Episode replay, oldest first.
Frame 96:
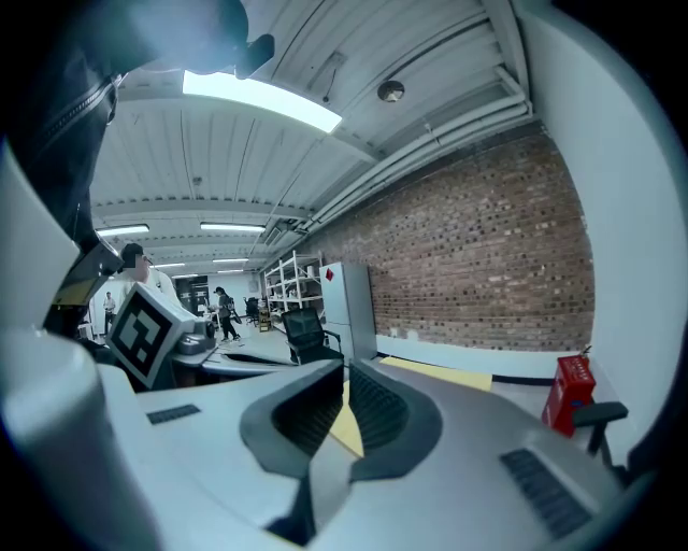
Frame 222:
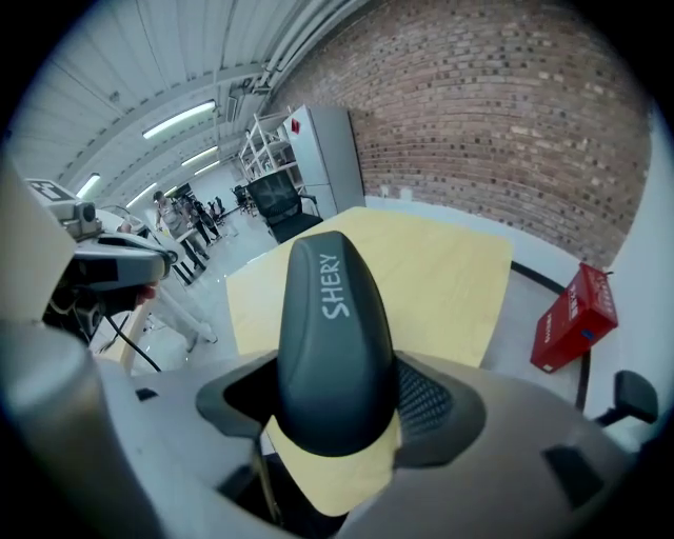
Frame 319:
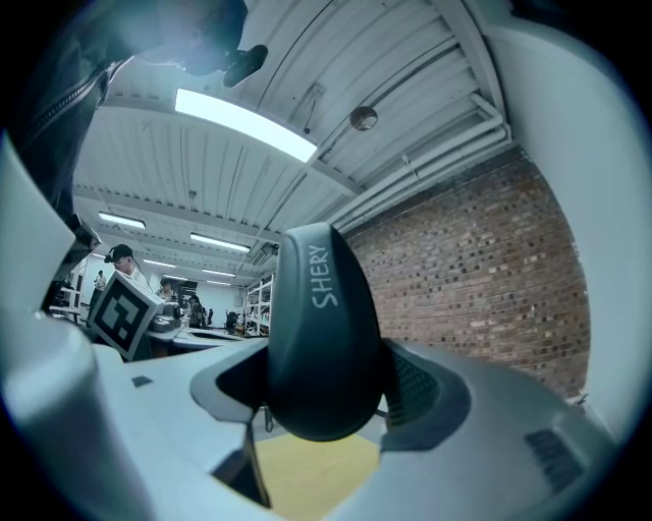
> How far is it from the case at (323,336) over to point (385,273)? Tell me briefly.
From the case at (323,336) to point (385,273) it is 5.9 feet.
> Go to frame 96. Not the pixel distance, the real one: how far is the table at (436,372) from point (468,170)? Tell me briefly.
The vector from the table at (436,372) to point (468,170) has a length of 6.3 feet.
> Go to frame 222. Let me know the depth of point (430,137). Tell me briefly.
Point (430,137) is at a depth of 3.3 feet.
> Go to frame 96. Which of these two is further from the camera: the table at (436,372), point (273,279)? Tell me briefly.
Of the table at (436,372) and point (273,279), the more distant from the viewpoint is point (273,279).
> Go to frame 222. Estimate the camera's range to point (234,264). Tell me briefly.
Measured from the camera, point (234,264) is 7.6 feet away.
